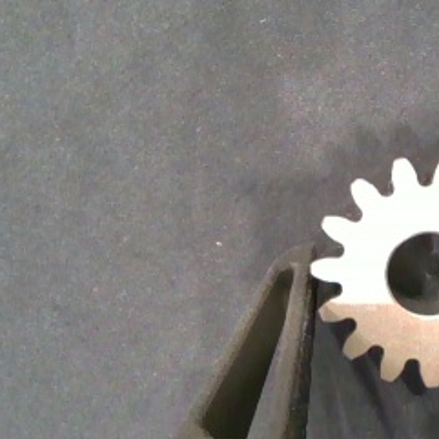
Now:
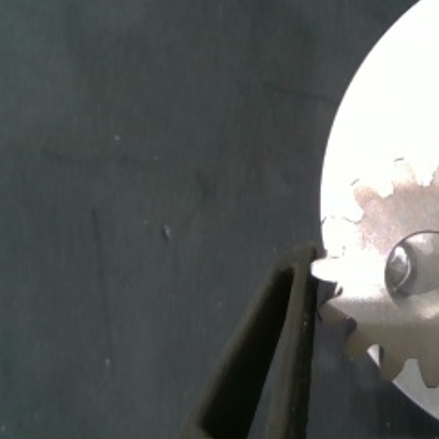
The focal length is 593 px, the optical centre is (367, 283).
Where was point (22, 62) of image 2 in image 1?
out of view
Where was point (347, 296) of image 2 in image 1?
moved
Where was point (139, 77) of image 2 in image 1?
out of view
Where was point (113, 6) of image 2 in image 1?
out of view
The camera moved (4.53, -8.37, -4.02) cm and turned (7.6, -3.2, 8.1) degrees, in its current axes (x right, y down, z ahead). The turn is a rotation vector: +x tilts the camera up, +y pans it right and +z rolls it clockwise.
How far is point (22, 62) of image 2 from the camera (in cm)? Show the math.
Match in image 1: out of view, so can't triangulate
Depth by eye ≈ 16.7 cm
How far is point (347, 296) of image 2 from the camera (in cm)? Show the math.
Match in image 1: it moved, so can't triangulate
Depth by eye ≈ 10.6 cm
